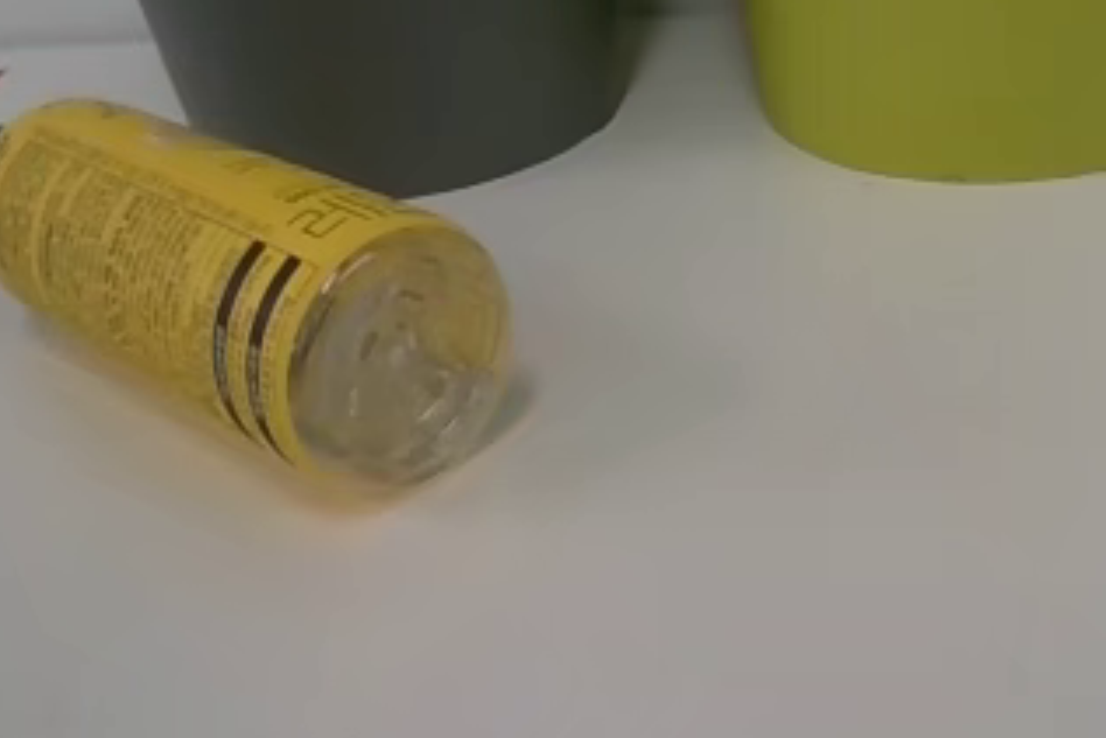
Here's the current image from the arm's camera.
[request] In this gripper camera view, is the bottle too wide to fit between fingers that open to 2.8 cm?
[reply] yep
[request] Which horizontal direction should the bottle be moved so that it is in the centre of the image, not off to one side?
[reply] right
